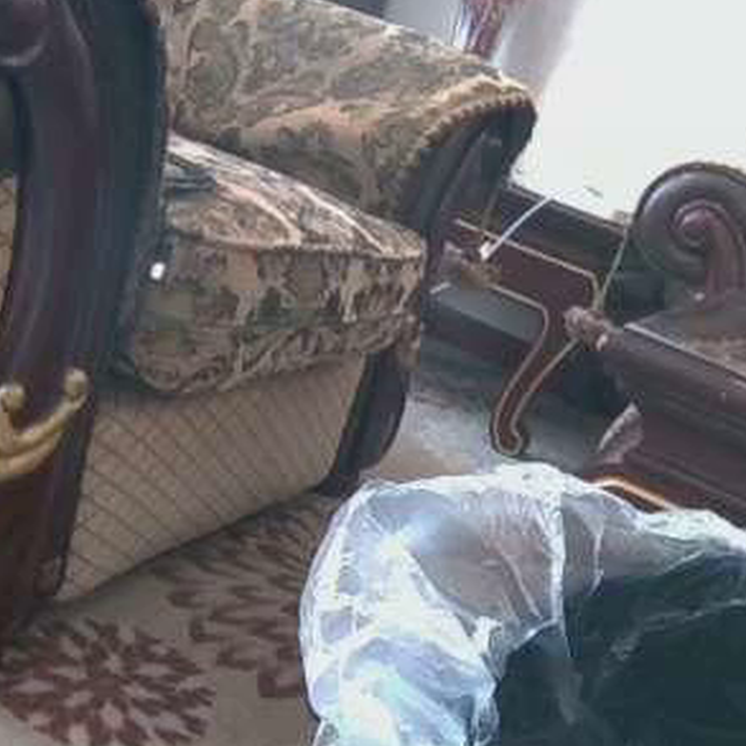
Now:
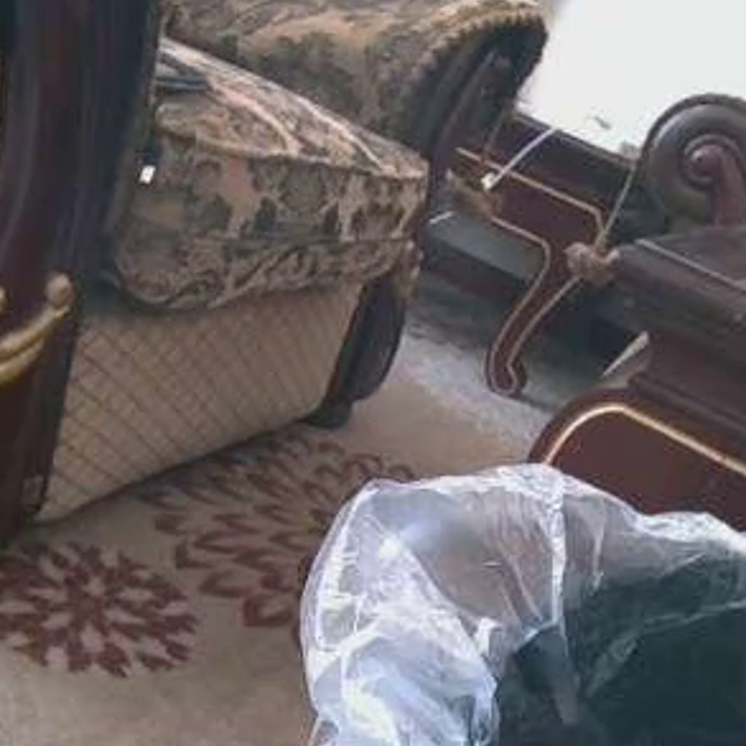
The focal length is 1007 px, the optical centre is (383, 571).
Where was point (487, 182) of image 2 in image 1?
[485, 251]
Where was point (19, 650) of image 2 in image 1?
[40, 730]
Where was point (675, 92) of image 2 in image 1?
[663, 163]
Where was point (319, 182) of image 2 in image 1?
[321, 267]
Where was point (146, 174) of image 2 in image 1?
[156, 271]
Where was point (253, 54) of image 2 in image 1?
[255, 145]
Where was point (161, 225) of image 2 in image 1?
[171, 317]
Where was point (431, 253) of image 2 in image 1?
[434, 320]
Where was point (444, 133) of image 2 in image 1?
[440, 211]
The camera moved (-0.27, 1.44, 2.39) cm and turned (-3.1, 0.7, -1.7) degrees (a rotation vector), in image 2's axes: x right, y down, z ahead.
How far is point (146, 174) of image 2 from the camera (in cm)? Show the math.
Match in image 1: (156, 271)
Lens distortion: small
With the camera's turn undone = (156, 271) rotated by (3.1, -0.7, 1.7) degrees = (149, 203)
Shift in y = 203 - 174 = 29 px
Pixels from centre = 203 - 571 = -368 px
Depth = (focal length * move down - pixels from centre * move ahead) / shift = (1007 * 1.44 - (-368) * 2.39) / 29 = (1450.08 - (-879.52)) / 29 = 2329.6 / 29 = 80.3 cm
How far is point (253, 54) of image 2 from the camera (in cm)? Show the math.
Match in image 1: (255, 145)
Lens distortion: small
With the camera's turn undone = (255, 145) rotated by (3.1, -0.7, 1.7) degrees = (253, 75)
Shift in y = 75 - 54 = 21 px
Pixels from centre = 75 - 571 = -496 px
Depth = (focal length * move down - pixels from centre * move ahead) / shift = (1007 * 1.44 - (-496) * 2.39) / 21 = (1450.08 - (-1185.44)) / 21 = 2635.52 / 21 = 125.5 cm
